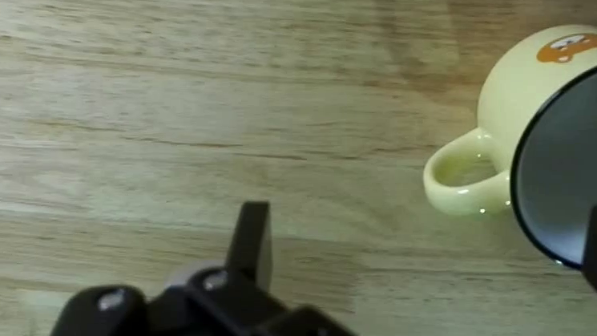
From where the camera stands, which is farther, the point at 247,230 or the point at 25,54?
the point at 25,54

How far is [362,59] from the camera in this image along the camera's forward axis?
0.986ft

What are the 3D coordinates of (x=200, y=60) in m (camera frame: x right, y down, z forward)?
(-0.050, -0.056, 0.305)

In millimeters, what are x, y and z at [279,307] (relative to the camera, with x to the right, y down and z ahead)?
(-3, 25, 107)

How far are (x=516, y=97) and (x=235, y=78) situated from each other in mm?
141

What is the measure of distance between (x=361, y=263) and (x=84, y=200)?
16.5cm

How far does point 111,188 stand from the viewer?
0.34m

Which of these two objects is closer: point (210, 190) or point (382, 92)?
point (382, 92)

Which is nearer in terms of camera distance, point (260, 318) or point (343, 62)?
point (260, 318)

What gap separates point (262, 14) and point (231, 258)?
0.19 metres

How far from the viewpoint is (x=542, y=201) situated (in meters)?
0.26

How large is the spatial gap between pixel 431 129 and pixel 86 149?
190 mm

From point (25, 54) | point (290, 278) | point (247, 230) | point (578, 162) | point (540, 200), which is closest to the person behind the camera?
point (247, 230)

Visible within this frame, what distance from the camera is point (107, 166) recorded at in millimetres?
334

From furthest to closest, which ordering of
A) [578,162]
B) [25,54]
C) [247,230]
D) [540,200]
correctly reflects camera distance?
[25,54] → [578,162] → [540,200] → [247,230]

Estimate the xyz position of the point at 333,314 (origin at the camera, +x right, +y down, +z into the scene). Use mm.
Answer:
(22, 92, 370)

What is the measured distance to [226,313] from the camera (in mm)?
106

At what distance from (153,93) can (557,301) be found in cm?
26.8

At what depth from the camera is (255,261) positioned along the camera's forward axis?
12.7 cm

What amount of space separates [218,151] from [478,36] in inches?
5.93

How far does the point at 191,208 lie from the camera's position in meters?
0.34

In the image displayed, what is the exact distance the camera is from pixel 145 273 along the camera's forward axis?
0.36 m

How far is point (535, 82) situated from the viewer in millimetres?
238
